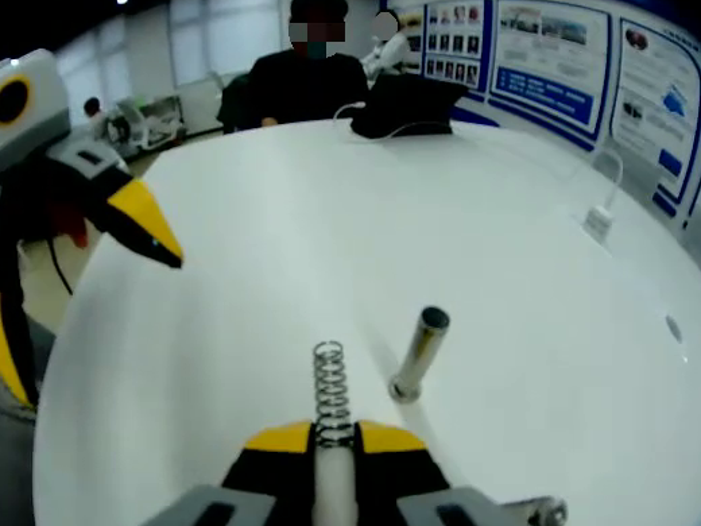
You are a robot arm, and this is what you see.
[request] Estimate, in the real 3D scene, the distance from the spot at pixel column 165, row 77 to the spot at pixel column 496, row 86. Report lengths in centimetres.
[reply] Roughly 422.1 cm.
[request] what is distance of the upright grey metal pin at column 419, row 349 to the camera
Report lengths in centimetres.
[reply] That's 9.8 cm.
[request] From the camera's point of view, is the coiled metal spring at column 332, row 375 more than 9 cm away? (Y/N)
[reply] Y.
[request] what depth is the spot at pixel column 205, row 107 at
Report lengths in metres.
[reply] I'd say 3.415 m.
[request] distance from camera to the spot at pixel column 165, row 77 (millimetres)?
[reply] It's about 2816 mm away.
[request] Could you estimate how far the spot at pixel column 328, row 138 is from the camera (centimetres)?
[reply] Around 45.6 cm.
